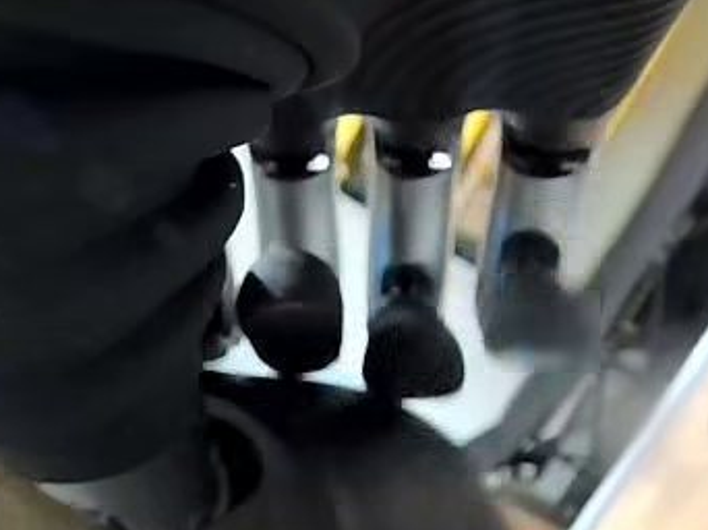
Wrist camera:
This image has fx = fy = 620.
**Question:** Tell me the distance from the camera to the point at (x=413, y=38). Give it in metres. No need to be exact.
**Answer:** 0.09 m

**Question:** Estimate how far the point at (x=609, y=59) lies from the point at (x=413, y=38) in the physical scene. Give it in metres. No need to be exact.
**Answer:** 0.03 m

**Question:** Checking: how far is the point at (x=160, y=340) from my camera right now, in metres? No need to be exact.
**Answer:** 0.07 m

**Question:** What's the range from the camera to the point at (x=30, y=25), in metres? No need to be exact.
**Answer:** 0.05 m

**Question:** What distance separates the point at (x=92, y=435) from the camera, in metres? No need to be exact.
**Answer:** 0.07 m

